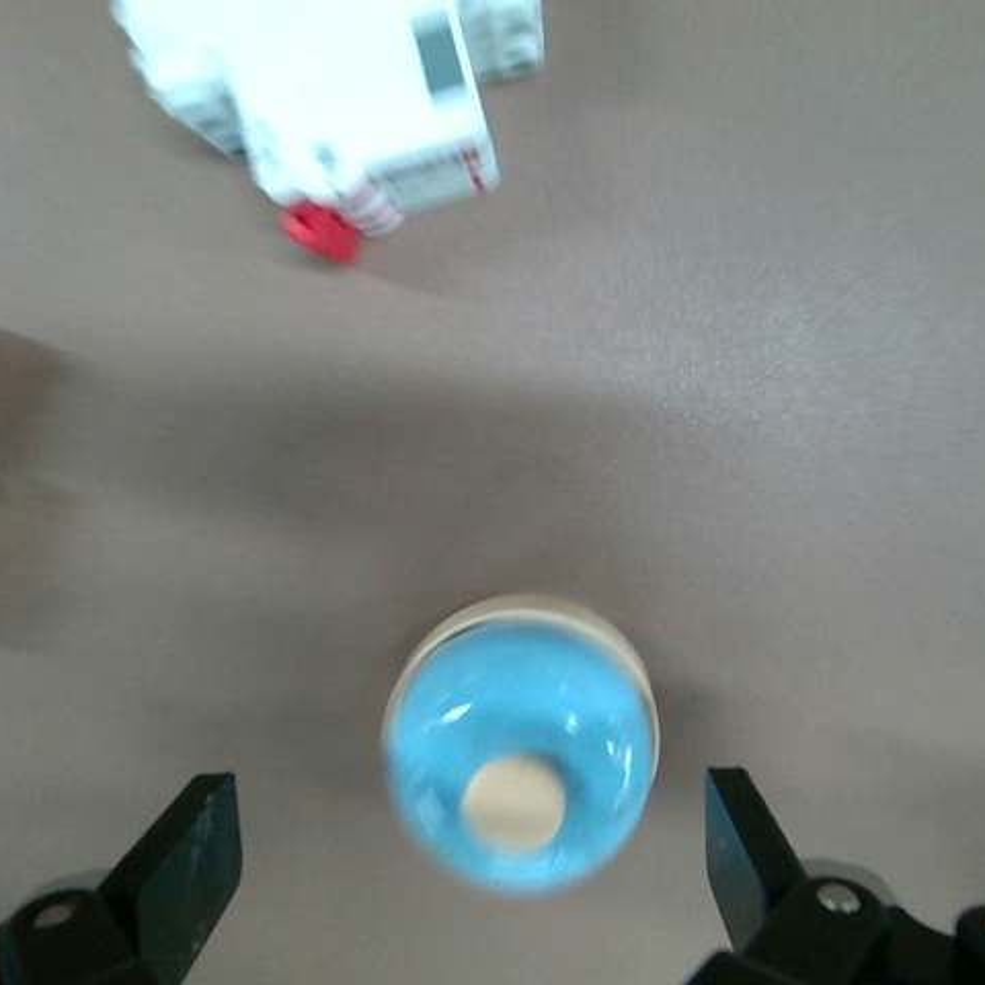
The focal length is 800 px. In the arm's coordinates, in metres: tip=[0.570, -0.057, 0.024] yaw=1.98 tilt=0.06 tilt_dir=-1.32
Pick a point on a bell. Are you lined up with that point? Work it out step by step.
Bell: at (520, 745)
Spot straight below the gripper: (471, 784)
Error right in the image ≈ 0.010 m
Error up in the image ≈ 0.011 m
Image right, in the arm's axes = (cos(yaw), sin(yaw)) = (cos(1.98), sin(1.98)) = (-0.398, 0.917)
Image up, in the arm's axes = (-sin(yaw), cos(yaw)) = (-0.917, -0.398)
Move = error right × image right + error up × image up = 0.010 × (-0.398, 0.917) + 0.011 × (-0.917, -0.398) = (-0.014, 0.005) m
Goal = tip + move = (0.570, -0.057) + (-0.014, 0.005) = (0.556, -0.052) m
Distance to move = √((-0.014)² + 0.005²) = 0.015 m
Lined up (within 0.02 m)? 0.015 < 0.02, so yes
